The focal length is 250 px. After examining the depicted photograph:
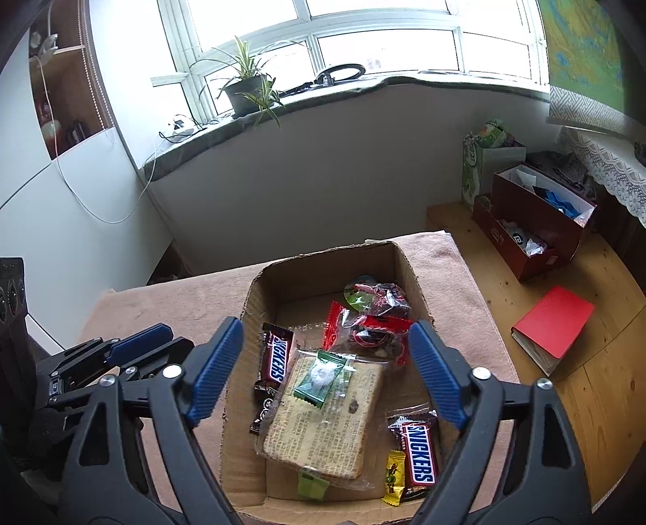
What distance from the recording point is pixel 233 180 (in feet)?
2.377

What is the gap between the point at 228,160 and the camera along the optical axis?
2.227 ft

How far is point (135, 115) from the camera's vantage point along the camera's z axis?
62.6 cm

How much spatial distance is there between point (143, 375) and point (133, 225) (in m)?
0.789

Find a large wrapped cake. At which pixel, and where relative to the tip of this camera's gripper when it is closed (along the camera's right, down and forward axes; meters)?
(331, 420), offset (0.004, 0.088, 0.029)

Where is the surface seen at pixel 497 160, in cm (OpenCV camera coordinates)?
(52.2, -28.4, 57.6)

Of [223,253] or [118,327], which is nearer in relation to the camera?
[118,327]

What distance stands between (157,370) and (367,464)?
16.3 cm

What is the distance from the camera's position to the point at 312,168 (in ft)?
2.343

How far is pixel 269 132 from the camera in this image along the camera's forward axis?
0.635 meters

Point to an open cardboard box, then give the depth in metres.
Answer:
(408, 278), 0.234 metres

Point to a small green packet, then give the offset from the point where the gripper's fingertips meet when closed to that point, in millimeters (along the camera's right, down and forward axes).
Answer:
[323,377], offset (-2, 59, 49)

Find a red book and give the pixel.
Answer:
(553,323)

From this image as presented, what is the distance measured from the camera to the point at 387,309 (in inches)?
7.84

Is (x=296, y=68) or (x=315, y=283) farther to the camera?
(x=296, y=68)

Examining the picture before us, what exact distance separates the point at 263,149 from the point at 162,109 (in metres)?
0.645

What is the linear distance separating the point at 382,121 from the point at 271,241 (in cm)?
54.9

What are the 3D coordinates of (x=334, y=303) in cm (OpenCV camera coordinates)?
(1.1, 4.9, 25.2)

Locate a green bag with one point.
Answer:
(480, 161)

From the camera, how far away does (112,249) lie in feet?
1.799

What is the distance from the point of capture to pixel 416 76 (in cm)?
55.7

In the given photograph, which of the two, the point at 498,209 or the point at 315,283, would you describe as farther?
the point at 498,209
